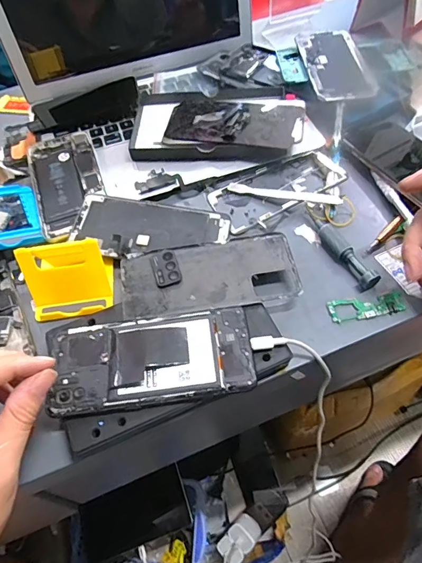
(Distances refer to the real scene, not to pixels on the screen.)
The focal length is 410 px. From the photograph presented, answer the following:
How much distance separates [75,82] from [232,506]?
0.731 meters

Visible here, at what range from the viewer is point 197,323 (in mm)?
334

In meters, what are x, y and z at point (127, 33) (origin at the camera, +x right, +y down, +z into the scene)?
(-0.232, -0.687, 1.133)

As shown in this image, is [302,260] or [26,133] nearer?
[302,260]

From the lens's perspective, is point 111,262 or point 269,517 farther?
point 269,517

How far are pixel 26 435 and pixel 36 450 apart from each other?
43 millimetres

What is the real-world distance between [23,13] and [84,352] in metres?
1.053

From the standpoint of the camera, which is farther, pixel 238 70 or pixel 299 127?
pixel 238 70

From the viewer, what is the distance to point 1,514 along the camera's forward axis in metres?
0.256

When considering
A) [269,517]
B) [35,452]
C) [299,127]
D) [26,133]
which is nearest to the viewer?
[35,452]

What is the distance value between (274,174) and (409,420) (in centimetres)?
80.7

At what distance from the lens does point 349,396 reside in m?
0.754

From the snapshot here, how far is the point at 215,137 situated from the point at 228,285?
0.626 ft

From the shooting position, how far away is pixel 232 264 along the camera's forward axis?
37.1 centimetres

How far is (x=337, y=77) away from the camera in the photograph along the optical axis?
50.4cm

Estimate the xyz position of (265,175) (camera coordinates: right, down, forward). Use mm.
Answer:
(61, -118, 456)

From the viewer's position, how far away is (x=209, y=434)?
2.352 ft

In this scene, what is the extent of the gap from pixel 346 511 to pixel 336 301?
2.360ft

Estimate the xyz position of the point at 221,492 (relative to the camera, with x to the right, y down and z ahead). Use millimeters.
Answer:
(19, 382, 740)

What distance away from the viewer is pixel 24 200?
0.439m

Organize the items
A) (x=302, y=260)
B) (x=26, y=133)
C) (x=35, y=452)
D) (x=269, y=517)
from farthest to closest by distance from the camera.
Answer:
(x=269, y=517) > (x=26, y=133) > (x=302, y=260) > (x=35, y=452)

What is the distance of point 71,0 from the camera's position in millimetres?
1042

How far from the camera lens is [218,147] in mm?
451
